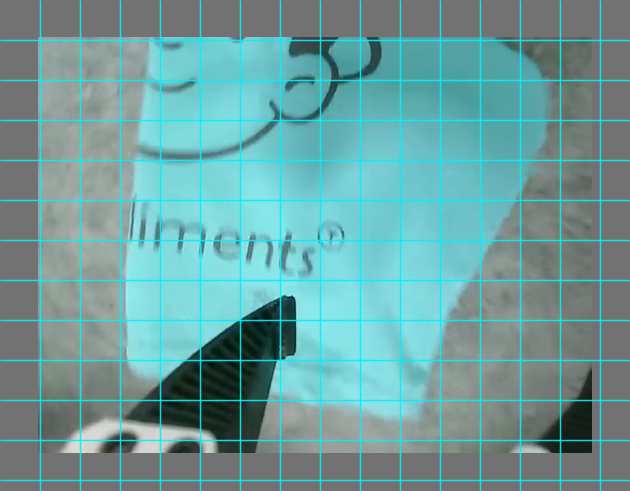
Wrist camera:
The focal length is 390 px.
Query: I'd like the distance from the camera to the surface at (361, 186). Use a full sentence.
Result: By my estimate, the surface at (361, 186) is 180 millimetres from the camera.
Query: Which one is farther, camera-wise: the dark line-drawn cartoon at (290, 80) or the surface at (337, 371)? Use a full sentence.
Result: Of the dark line-drawn cartoon at (290, 80) and the surface at (337, 371), the more remote from the camera is the surface at (337, 371).
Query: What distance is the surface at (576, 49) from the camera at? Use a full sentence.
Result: Measured from the camera, the surface at (576, 49) is 155 millimetres away.
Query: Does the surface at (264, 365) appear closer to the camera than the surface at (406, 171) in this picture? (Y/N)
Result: Y
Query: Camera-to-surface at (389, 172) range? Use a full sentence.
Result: In camera coordinates, the surface at (389, 172) has a depth of 177 millimetres.
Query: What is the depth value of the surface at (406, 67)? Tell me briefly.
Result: The surface at (406, 67) is at a depth of 161 millimetres.
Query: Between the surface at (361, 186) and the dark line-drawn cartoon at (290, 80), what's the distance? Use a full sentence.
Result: The 3D distance between the surface at (361, 186) and the dark line-drawn cartoon at (290, 80) comes to 55 millimetres.
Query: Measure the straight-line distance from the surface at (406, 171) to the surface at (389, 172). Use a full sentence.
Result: The surface at (389, 172) lies at a distance from the surface at (406, 171) of about 8 millimetres.
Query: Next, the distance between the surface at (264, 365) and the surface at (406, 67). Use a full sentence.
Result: As the crow flies, the surface at (264, 365) to the surface at (406, 67) is 129 millimetres.
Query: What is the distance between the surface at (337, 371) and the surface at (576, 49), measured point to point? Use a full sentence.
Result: As the crow flies, the surface at (337, 371) to the surface at (576, 49) is 188 millimetres.
